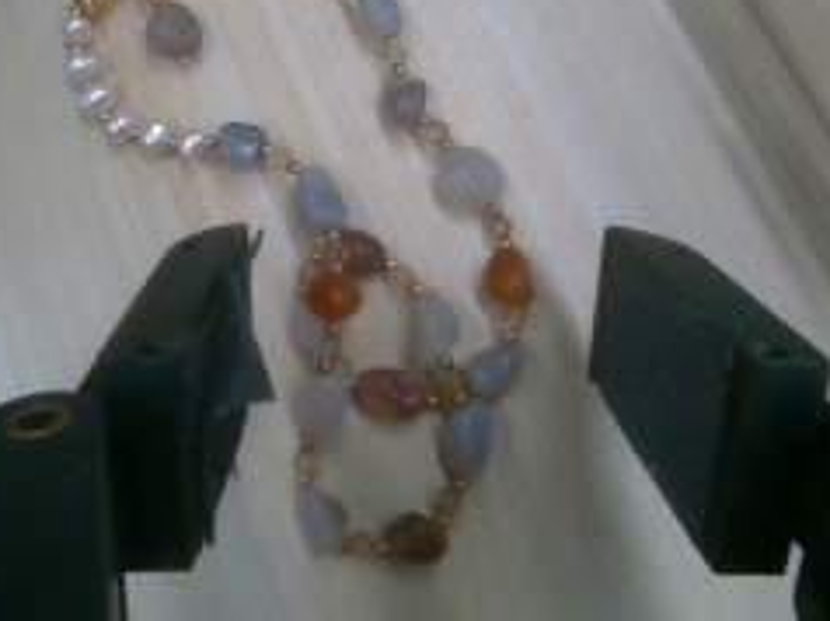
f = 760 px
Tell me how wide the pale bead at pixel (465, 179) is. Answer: I'd put it at 0.011 meters.
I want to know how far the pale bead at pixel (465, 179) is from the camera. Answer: Roughly 0.126 meters.
